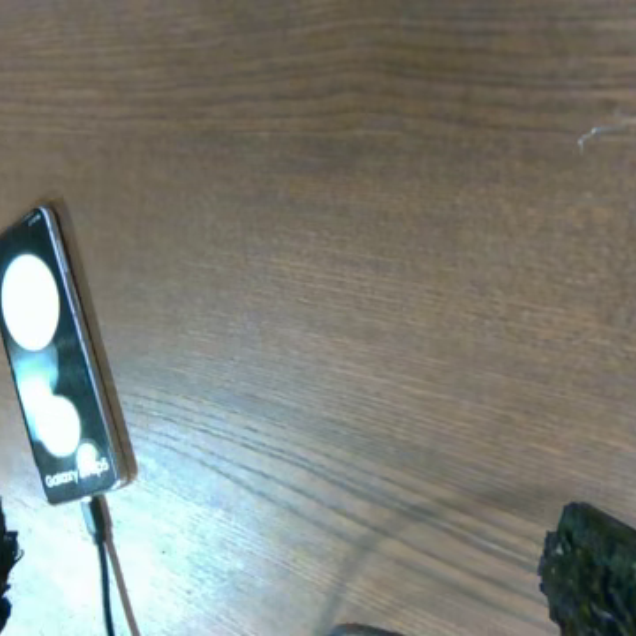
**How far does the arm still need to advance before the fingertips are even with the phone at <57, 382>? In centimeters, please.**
20.7 centimeters

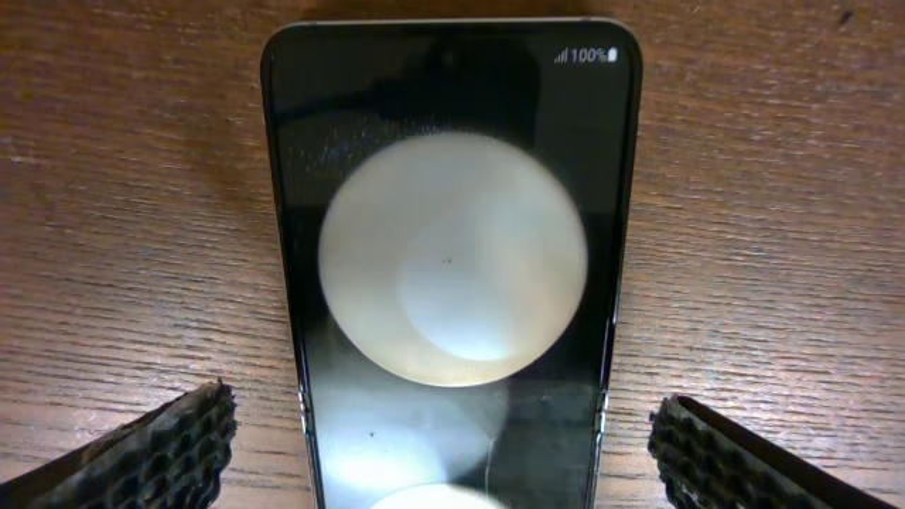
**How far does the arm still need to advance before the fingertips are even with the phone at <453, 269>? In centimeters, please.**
1.3 centimeters

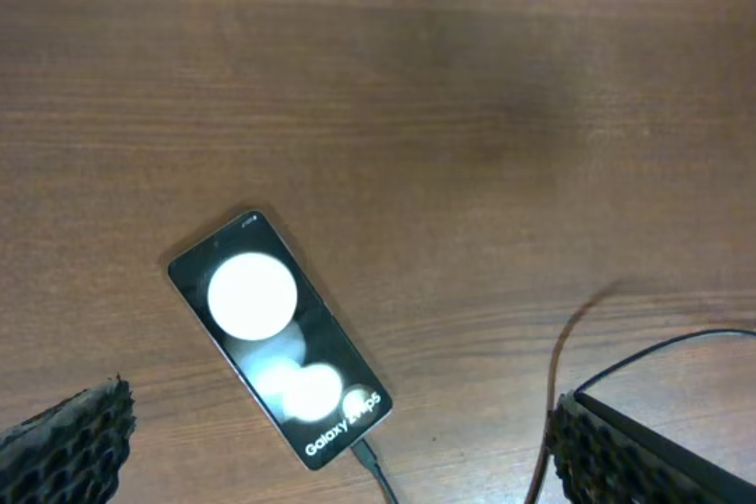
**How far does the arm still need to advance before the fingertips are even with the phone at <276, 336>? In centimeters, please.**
16.9 centimeters

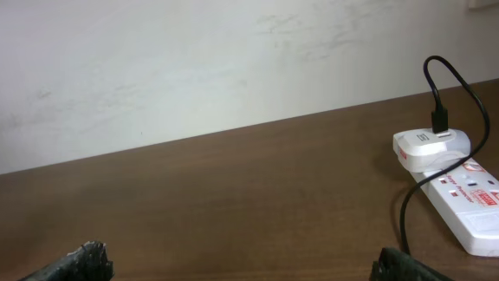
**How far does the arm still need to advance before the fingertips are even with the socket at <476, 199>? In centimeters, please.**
16.1 centimeters

